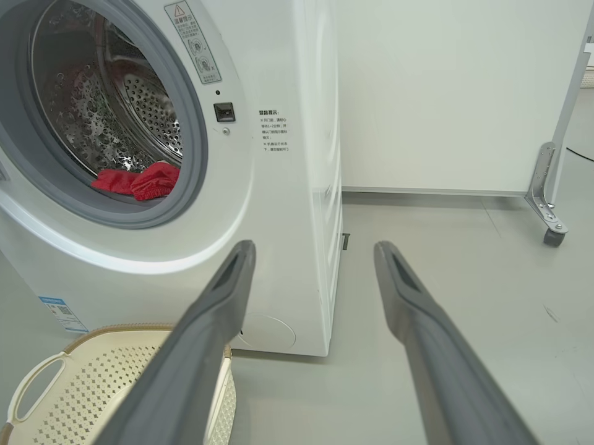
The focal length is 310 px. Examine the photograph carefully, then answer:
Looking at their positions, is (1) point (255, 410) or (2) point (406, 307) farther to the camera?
(1) point (255, 410)

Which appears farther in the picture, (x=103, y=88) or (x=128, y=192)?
(x=103, y=88)

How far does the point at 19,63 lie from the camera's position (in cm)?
39.1

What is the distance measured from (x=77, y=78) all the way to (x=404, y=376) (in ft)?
2.716

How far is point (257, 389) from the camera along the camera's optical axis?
51.7cm

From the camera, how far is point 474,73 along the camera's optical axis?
0.712 m

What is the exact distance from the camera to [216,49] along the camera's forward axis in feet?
0.963

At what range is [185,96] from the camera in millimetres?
324

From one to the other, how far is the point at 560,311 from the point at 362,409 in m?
0.456

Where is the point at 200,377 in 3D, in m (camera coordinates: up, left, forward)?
(-0.031, 0.019, 0.061)

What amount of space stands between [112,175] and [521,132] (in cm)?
93.3

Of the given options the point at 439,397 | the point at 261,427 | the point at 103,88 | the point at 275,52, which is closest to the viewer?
the point at 439,397

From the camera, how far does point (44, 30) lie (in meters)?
0.406

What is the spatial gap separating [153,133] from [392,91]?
0.611 meters

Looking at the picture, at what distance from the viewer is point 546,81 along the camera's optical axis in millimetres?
686

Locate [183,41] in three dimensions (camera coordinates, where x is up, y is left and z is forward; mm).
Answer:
(179, 112, 297)

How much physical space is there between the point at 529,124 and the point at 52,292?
1.125m

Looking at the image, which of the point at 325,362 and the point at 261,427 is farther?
the point at 325,362

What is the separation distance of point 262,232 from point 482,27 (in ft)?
2.292

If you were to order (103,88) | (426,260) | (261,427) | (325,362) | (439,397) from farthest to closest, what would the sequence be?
1. (426,260)
2. (103,88)
3. (325,362)
4. (261,427)
5. (439,397)

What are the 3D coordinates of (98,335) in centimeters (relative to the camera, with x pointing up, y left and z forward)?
(-18.0, 31.5, 48.1)

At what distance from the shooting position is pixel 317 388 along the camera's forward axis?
50.9 cm

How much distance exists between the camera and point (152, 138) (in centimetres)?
73.9
